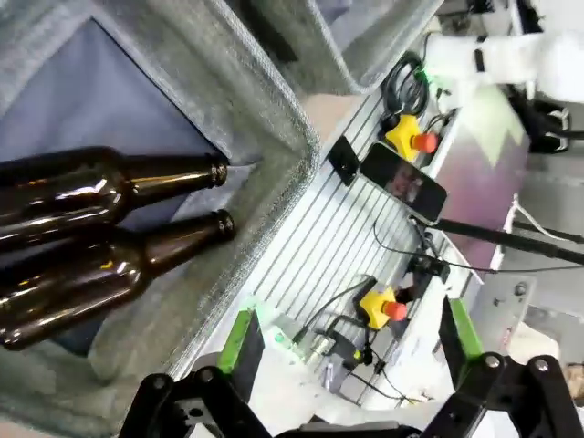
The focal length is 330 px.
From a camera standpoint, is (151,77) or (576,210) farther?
(576,210)

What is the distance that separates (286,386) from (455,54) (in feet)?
2.448

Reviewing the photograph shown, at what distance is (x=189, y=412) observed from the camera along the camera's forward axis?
0.091m

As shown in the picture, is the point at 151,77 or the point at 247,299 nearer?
the point at 151,77

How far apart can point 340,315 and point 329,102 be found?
17.24 inches

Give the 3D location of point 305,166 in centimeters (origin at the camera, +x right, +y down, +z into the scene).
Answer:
(0.9, -4.1, 23.3)

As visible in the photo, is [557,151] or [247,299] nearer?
[247,299]

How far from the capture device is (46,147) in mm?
178

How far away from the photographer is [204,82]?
227 millimetres

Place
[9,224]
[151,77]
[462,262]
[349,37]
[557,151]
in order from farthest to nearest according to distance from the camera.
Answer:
[557,151] → [462,262] → [349,37] → [151,77] → [9,224]

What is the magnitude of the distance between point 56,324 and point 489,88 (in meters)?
1.147

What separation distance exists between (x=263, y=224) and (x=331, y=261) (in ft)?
1.345

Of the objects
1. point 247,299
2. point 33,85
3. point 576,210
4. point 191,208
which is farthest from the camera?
point 576,210

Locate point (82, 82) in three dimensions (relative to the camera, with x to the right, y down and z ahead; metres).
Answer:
(-0.146, -0.099, 0.183)

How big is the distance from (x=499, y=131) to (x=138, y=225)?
1.029 metres

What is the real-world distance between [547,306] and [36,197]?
8.884ft

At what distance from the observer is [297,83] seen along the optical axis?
28.3cm

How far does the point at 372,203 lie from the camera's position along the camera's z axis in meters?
0.676

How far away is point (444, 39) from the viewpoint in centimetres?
64.9

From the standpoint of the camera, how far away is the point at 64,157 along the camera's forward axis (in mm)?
159

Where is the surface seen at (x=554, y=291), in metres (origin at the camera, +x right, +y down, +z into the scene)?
(1.929, 0.495, 1.857)

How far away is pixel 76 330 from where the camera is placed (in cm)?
21.3

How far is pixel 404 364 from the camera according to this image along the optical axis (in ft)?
2.277
